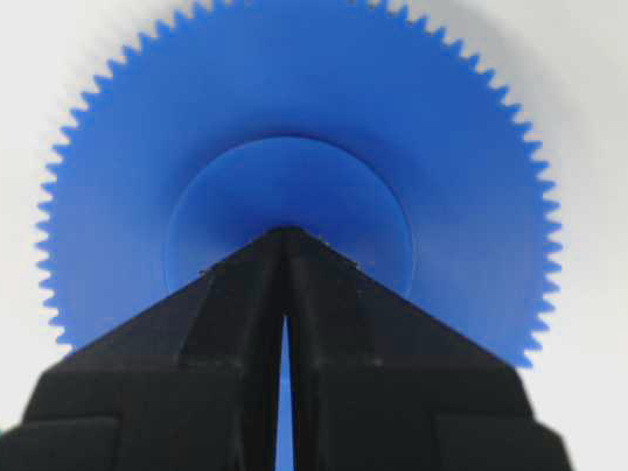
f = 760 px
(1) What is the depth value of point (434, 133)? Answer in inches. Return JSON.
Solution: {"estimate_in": 6.5}
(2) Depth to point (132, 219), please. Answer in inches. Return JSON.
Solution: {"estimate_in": 6.5}
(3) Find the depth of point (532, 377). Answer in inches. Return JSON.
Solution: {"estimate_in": 7.0}
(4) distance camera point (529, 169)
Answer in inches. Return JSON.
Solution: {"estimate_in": 6.5}
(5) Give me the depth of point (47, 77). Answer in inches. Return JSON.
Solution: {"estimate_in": 6.5}
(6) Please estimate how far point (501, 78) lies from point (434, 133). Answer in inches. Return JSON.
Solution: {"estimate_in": 0.7}
